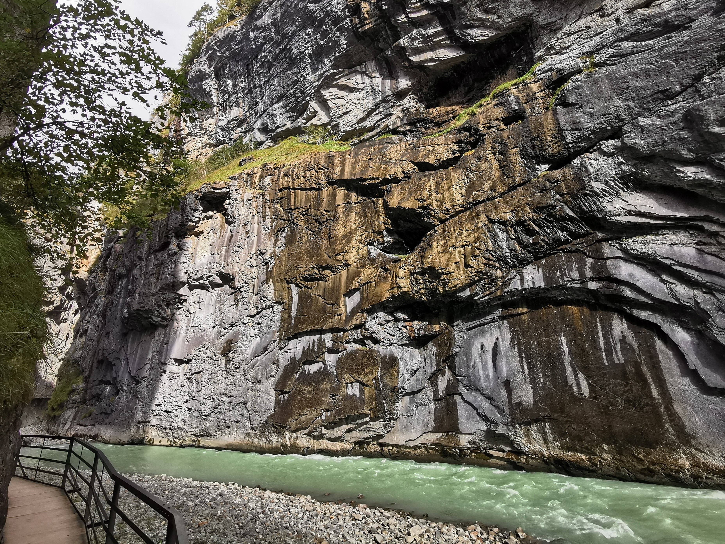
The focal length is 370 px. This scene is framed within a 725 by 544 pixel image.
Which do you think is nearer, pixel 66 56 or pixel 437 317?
pixel 66 56

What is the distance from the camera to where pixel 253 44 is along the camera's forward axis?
2284cm

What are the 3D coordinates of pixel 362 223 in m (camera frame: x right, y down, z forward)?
(0.00, -1.82, 13.71)

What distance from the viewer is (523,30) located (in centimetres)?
1471

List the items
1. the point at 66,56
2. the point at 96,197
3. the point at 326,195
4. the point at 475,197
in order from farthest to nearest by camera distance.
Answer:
1. the point at 326,195
2. the point at 475,197
3. the point at 96,197
4. the point at 66,56

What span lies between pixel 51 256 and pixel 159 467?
8.12 meters

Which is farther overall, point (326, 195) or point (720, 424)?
point (326, 195)

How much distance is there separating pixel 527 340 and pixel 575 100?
657 centimetres

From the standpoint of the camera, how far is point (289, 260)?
48.2 feet

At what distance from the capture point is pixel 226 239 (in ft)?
53.5

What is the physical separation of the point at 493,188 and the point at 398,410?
7.25 meters

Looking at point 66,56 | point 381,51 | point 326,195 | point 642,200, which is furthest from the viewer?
point 381,51

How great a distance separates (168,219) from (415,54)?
44.8ft

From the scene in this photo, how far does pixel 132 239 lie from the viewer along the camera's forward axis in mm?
19531

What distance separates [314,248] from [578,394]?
9.78m

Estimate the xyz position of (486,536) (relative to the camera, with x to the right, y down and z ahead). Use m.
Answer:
(2.02, 4.31, 5.95)

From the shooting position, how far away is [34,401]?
25.3 m

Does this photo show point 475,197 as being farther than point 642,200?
Yes

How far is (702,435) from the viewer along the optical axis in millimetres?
7109

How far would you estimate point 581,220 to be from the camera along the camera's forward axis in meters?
9.23

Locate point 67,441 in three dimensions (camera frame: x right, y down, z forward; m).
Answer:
(-15.69, 9.00, 19.44)

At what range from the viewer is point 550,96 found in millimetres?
10930

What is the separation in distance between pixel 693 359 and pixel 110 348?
22.8 metres
